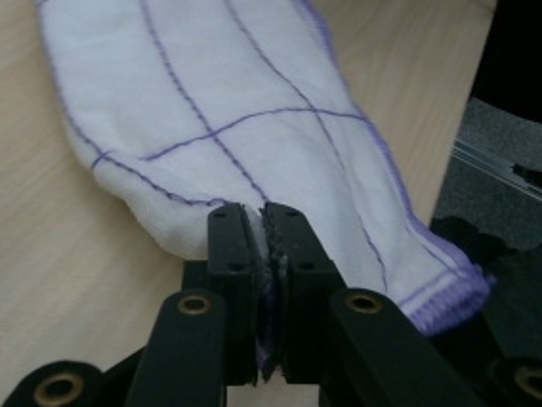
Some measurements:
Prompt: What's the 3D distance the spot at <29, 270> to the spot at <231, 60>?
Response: 112 millimeters

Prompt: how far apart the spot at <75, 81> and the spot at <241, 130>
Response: 64 millimeters

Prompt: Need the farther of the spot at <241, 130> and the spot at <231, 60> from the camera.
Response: the spot at <231, 60>

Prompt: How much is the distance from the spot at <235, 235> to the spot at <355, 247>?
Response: 39 millimeters

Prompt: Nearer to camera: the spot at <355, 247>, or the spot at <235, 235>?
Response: the spot at <235, 235>

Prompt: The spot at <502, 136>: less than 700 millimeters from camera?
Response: no

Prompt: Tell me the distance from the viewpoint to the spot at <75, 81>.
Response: 144 millimeters

